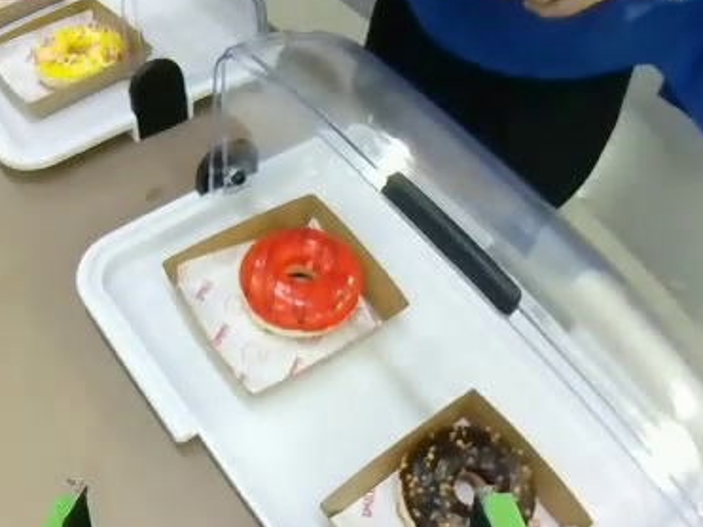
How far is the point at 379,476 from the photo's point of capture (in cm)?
44.7

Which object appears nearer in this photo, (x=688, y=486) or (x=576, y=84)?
(x=688, y=486)

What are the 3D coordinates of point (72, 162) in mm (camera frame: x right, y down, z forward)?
(-253, -97, 590)

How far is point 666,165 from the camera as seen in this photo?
7.096ft

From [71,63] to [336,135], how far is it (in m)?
0.37

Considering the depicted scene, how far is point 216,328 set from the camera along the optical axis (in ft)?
1.65

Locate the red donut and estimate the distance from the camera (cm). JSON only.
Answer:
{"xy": [302, 279], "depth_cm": 50.4}

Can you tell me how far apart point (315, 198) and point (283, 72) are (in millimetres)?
145

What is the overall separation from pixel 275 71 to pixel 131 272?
200mm

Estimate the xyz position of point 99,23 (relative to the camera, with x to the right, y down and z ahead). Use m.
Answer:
(-0.267, -0.267, 0.683)

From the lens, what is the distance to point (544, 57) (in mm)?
707

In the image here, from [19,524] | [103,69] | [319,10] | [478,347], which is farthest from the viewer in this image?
[319,10]

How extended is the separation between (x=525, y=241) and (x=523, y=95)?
46.4cm

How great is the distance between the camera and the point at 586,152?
0.86 meters

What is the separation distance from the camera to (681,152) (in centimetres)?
222.8

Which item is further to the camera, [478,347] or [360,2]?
[360,2]

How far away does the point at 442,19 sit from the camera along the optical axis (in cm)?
74.2

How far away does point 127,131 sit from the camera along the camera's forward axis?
24.39 inches
